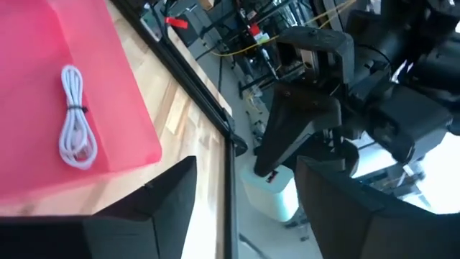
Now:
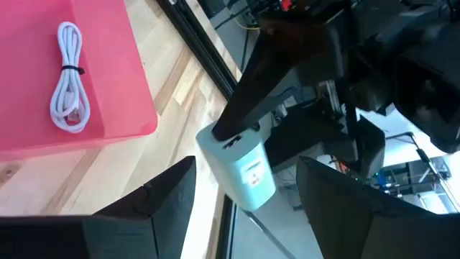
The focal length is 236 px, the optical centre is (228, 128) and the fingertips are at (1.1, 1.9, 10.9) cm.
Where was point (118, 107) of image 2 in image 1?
[122, 141]
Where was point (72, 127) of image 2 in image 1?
[81, 164]
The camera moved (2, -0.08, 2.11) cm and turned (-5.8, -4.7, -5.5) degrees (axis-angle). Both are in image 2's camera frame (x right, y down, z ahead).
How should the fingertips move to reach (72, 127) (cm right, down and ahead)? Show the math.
In image 1: (81, 164)
Lens distortion: small
Corrected for the turn = (81, 164) rotated by (5.8, 4.7, 5.5) degrees = (106, 126)
Shift in x = 106 - 72 = 34 px
Pixels from centre = 106 - 228 = -122 px
Depth = (focal length * move right - pixels from centre * move ahead) / shift = (236 * 2 - (-122) * 2.11) / 34 = (472 - (-257.42)) / 34 = 729.42 / 34 = 21.5 cm
Right of the camera: about -14.4 cm
Down from the camera: about -0.1 cm
From the fingertips = (right, down, depth) - fingertips = (-14.4, -0.1, 21.5) - (1.1, 1.9, 10.9) = (-15.5, -2.0, 10.6) cm
Between the fingers? no
